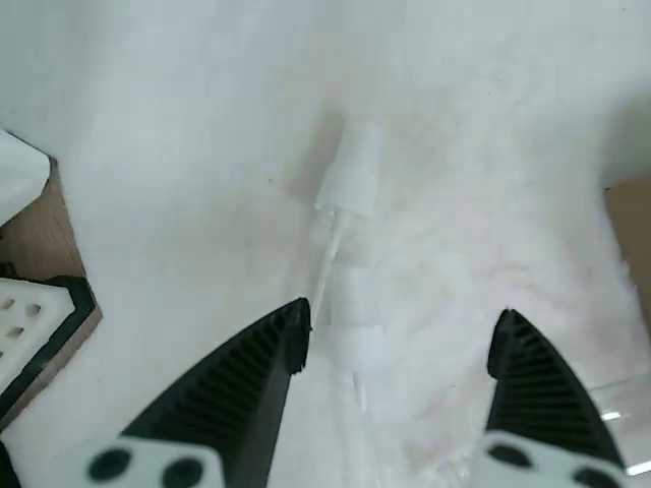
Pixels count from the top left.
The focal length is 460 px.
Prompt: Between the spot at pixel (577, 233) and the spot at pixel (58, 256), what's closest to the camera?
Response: the spot at pixel (58, 256)

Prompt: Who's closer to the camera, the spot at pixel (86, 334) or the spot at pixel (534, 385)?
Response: the spot at pixel (534, 385)

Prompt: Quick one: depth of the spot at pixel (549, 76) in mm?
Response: about 203mm

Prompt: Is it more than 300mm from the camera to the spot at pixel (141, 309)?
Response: no

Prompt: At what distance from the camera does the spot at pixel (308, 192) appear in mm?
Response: about 189mm

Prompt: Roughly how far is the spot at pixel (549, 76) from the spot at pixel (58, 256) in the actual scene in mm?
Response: about 217mm

